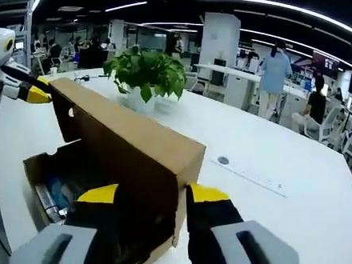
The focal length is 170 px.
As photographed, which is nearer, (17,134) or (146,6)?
(17,134)

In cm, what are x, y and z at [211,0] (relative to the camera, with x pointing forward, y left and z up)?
(366.4, -117.3, 366.0)

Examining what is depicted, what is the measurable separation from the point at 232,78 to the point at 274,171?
279.6 cm

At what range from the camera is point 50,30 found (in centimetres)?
410.2

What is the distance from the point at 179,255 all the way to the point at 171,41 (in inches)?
238.13

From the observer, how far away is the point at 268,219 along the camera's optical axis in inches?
12.94

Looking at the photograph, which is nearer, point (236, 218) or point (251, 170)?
point (236, 218)

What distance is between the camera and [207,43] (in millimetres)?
5157

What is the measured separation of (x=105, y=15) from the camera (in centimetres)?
487.6

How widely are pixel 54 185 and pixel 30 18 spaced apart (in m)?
2.170

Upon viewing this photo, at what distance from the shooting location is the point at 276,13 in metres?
3.198

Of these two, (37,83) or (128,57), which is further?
(128,57)

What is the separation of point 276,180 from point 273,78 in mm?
2347

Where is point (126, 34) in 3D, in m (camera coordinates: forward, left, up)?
(5.294, 1.750, 3.617)

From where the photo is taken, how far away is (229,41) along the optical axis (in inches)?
187.70

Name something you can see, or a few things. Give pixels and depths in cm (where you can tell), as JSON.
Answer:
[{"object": "lid", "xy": [129, 140]}, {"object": "potted green plant", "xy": [148, 73], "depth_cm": 62.7}, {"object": "small round disc", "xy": [222, 161], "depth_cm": 52.6}, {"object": "box", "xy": [44, 163], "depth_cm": 28.0}]

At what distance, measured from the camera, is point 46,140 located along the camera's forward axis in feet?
1.446

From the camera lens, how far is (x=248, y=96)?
3.102 metres
